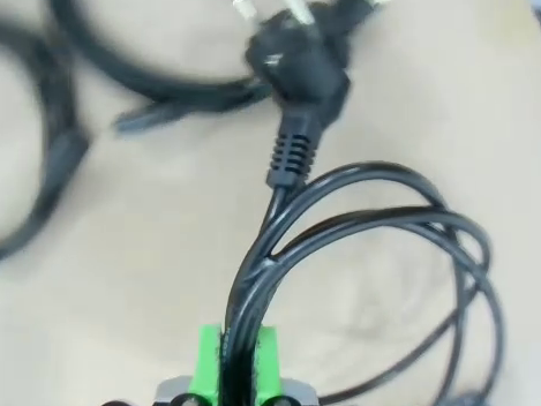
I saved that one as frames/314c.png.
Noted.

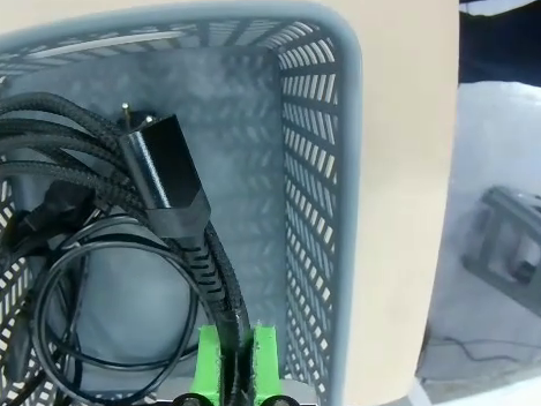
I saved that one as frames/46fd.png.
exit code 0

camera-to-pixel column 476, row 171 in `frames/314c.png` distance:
9.2 inches.
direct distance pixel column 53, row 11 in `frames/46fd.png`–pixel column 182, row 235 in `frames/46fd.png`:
9.0 inches.
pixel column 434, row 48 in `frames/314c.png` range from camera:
8.4 inches.
